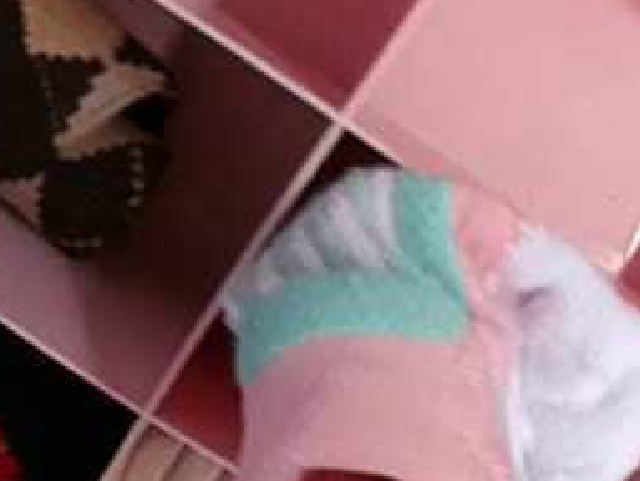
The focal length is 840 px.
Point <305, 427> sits 10 cm from the camera.
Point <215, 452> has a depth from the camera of 14 cm.
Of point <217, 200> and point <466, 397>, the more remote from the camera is point <217, 200>.
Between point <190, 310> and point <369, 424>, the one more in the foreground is point <369, 424>.
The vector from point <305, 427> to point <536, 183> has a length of 11 cm.
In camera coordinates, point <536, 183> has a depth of 19 cm.
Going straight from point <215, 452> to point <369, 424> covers 4 cm.
